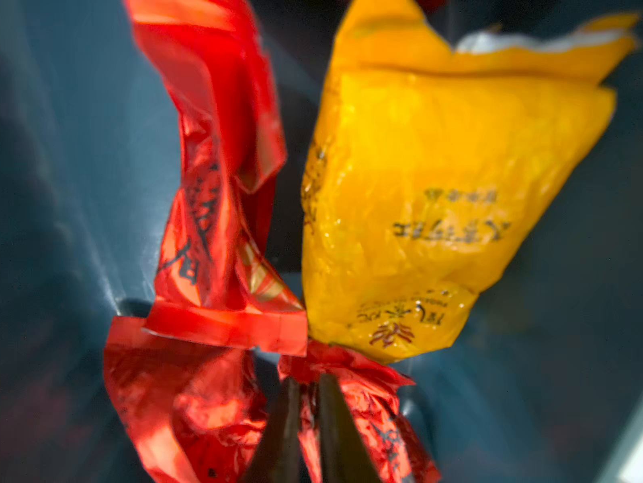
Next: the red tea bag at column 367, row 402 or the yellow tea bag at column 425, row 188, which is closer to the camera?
The yellow tea bag.
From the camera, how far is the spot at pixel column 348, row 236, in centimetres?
Approx. 6.4 cm.
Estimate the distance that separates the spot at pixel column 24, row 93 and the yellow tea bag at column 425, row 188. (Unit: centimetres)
Approx. 11.2 cm.
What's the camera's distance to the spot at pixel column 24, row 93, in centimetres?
Approx. 7.2 cm.
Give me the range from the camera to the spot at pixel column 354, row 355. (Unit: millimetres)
Approx. 104 mm.
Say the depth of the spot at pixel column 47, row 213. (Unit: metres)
Approx. 0.080 m.
